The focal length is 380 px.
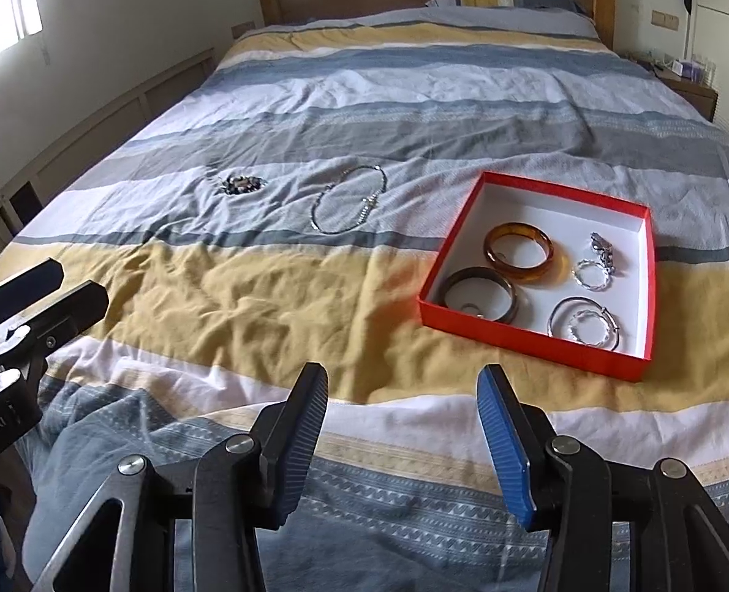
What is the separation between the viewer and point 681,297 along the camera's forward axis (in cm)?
27.8

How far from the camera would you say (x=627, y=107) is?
0.582 metres

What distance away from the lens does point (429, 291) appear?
0.336m

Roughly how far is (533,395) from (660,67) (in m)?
1.991

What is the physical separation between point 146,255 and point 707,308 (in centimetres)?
68.6

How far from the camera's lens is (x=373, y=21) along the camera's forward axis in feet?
4.310

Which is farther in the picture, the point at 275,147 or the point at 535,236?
the point at 275,147

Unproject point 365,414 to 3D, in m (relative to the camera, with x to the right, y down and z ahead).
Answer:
(0.000, 0.085, 0.263)

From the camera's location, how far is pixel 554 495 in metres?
0.062

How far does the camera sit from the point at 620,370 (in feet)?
0.817

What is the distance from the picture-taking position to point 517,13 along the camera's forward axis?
1157 mm

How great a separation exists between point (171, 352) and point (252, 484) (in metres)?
0.327

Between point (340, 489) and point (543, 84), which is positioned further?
point (543, 84)

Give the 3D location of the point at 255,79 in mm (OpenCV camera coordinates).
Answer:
(-402, -752, 1138)

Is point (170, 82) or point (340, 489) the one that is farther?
point (170, 82)

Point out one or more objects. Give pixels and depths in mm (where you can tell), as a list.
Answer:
- amber bangle (520,250)
- red box (529,333): 272 mm
- dark bangle (480,294)

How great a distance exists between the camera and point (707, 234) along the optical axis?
0.314 metres

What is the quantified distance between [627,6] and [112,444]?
2.347 meters
